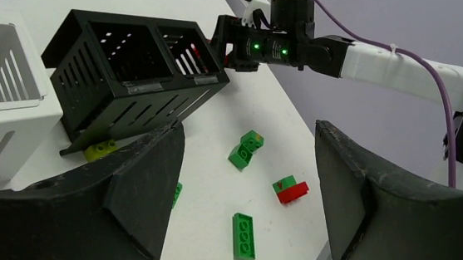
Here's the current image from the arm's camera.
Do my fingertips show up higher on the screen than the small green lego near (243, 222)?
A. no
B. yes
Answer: B. yes
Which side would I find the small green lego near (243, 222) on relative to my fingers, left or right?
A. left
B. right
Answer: A. left
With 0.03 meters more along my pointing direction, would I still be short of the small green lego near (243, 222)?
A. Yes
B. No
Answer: A. Yes
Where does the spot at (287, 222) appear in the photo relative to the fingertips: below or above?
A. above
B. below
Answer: B. below
